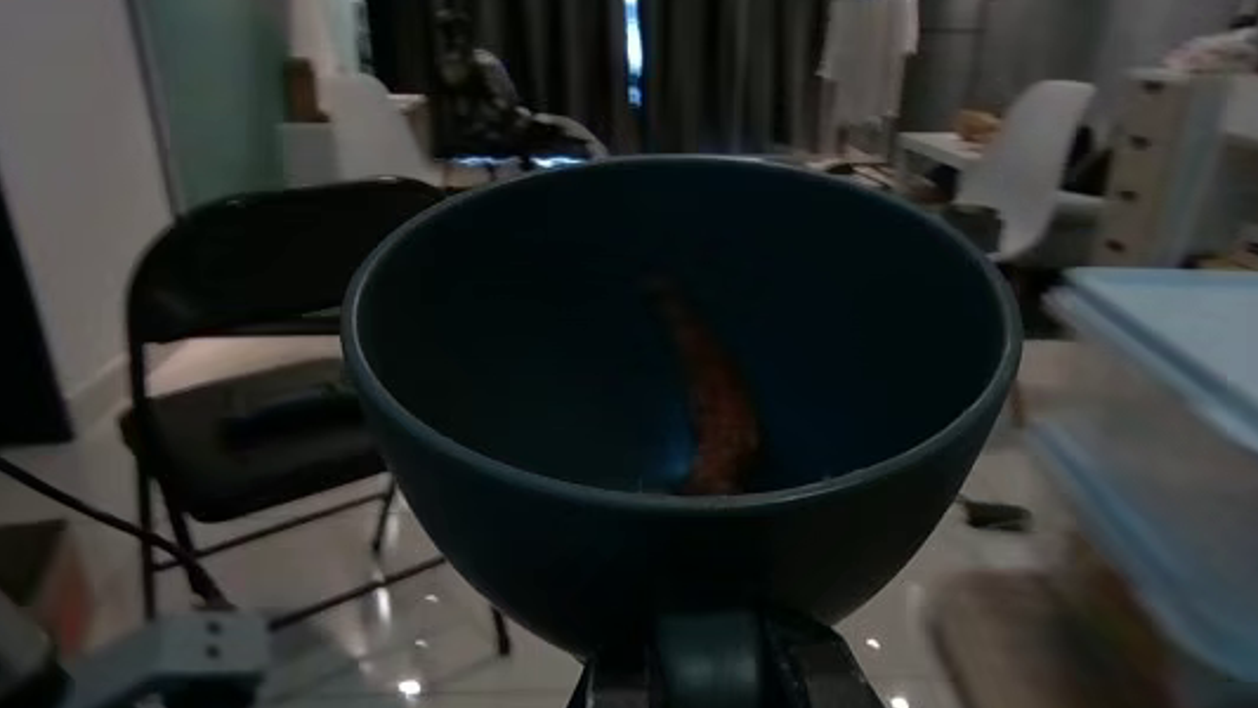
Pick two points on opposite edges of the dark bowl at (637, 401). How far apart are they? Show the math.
Actual span ≈ 7.5 cm
Opposite edges: (377, 434), (1018, 355)
Span in the image = sqrt((1018 - 377)^2 + (434 - 355)^2) = 646 px
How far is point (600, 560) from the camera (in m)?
0.10
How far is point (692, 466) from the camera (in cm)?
17.7
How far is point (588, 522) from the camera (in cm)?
9.8
